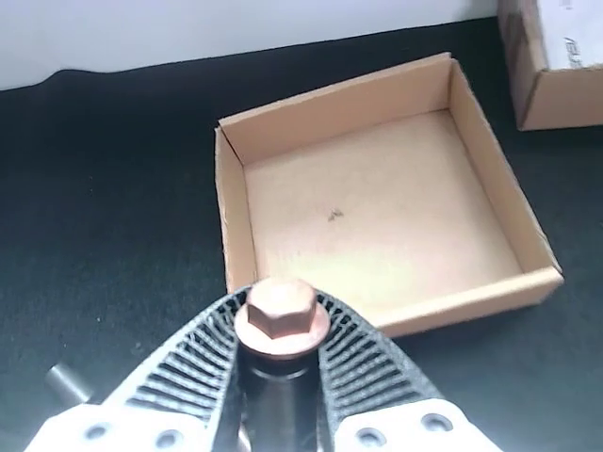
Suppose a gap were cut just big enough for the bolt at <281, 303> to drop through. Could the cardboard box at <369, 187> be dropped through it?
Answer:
no
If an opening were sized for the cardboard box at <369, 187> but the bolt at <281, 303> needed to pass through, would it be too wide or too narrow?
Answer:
too wide
